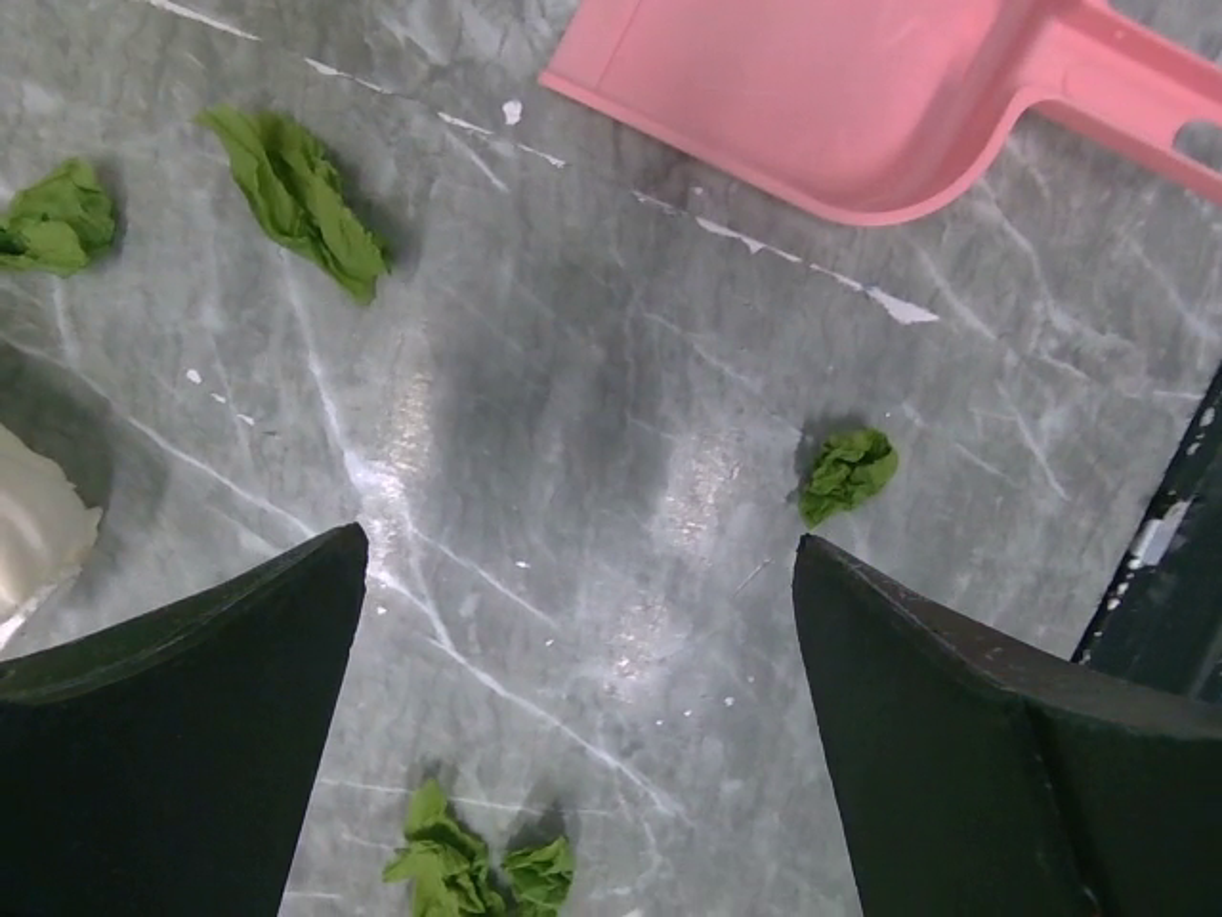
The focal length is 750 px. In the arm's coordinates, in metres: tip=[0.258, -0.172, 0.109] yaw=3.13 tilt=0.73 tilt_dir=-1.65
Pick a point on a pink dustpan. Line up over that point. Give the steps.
Pink dustpan: at (863, 109)
Where the gripper would land: (574, 470)
Offset right in the picture ≈ 0.090 m
Offset up in the picture ≈ 0.115 m
Picture right, in the arm's axes = (cos(yaw), sin(yaw)) = (cos(3.13), sin(3.13)) = (-1.000, 0.012)
Picture up, in the arm's axes = (-sin(yaw), cos(yaw)) = (-0.012, -1.000)
Move = offset right · picture right + offset up · picture up = 0.090 · (-1.000, 0.012) + 0.115 · (-0.012, -1.000) = (-0.091, -0.114) m
Goal = tip + move = (0.258, -0.172) + (-0.091, -0.114) = (0.167, -0.286) m
Distance to move = √((-0.091)² + (-0.114)²) = 0.146 m
Lined up already (within 0.02 m)? 0.146 ≥ 0.02, so no
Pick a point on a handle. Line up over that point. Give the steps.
Handle: at (1117, 85)
Where the gripper would land: (574, 470)
Offset right in the picture ≈ 0.153 m
Offset up in the picture ≈ 0.115 m
Picture right, in the arm's axes = (cos(yaw), sin(yaw)) = (cos(3.13), sin(3.13)) = (-1.000, 0.012)
Picture up, in the arm's axes = (-sin(yaw), cos(yaw)) = (-0.012, -1.000)
Move = offset right · picture right + offset up · picture up = 0.153 · (-1.000, 0.012) + 0.115 · (-0.012, -1.000) = (-0.154, -0.113) m
Goal = tip + move = (0.258, -0.172) + (-0.154, -0.113) = (0.104, -0.285) m
Distance to move = √((-0.154)² + (-0.113)²) = 0.191 m
Lined up already (within 0.02 m)? 0.191 ≥ 0.02, so no
